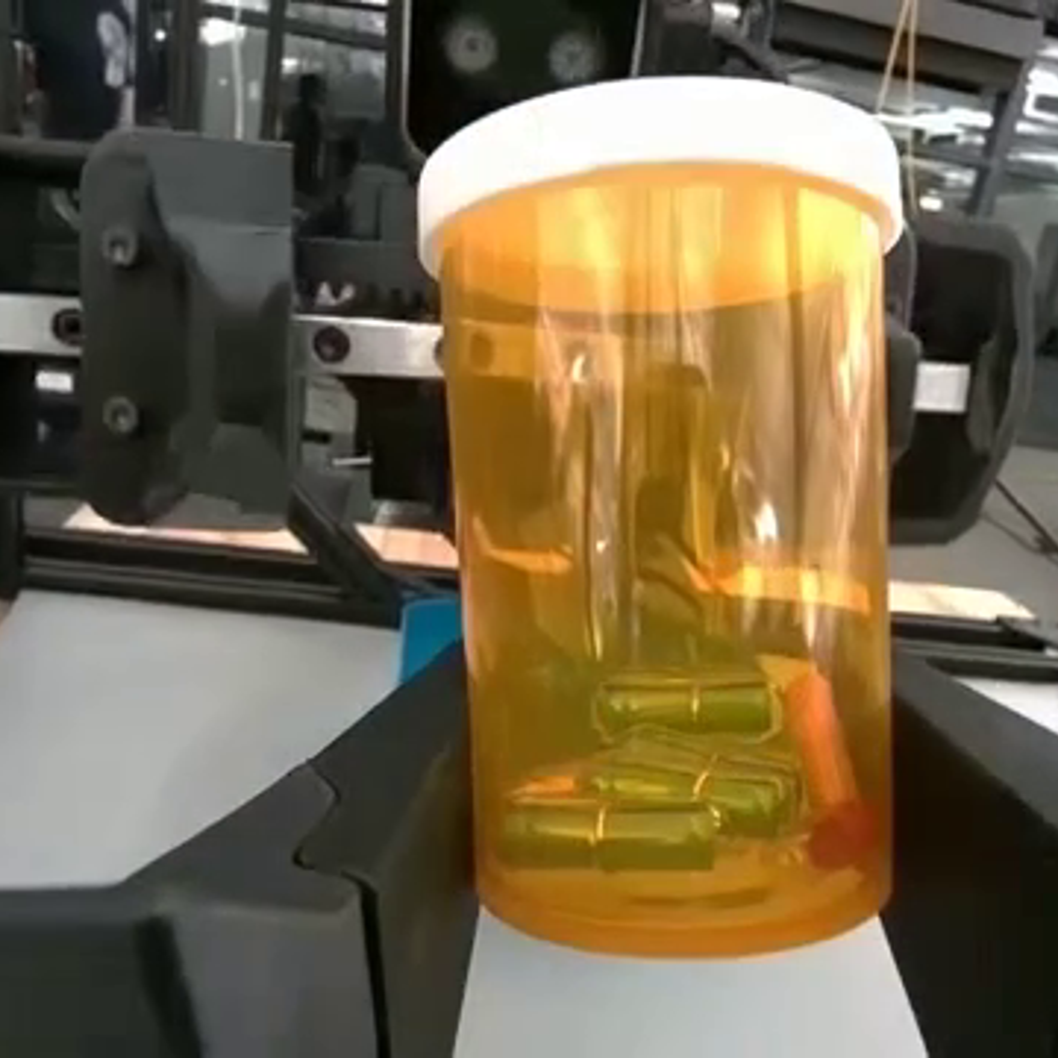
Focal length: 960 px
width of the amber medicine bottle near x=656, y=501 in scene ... 1.6 inches
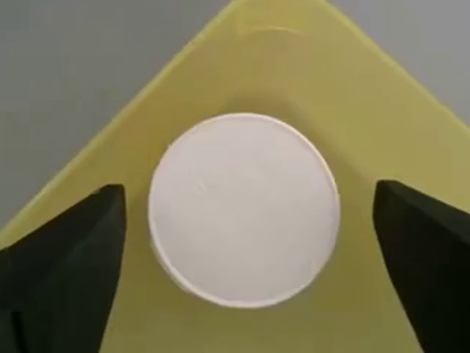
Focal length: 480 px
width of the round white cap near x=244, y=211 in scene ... 1.8 inches
